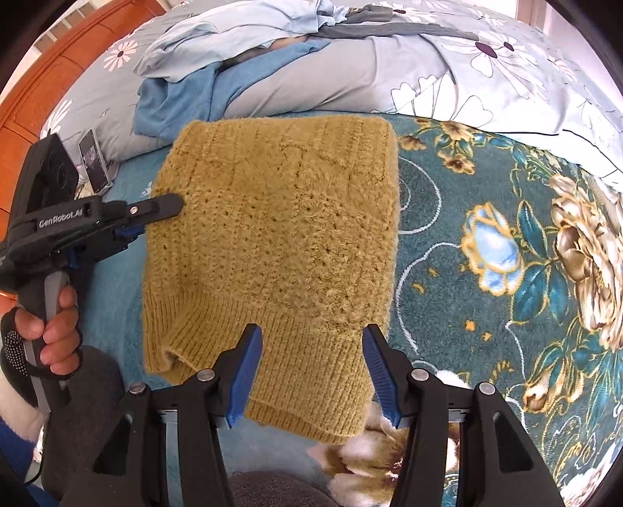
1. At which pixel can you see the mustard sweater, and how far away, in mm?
(280,242), 155 millimetres
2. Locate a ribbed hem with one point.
(296,374)
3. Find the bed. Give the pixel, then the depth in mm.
(487,187), 180 millimetres
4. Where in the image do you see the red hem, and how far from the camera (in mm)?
red hem not visible
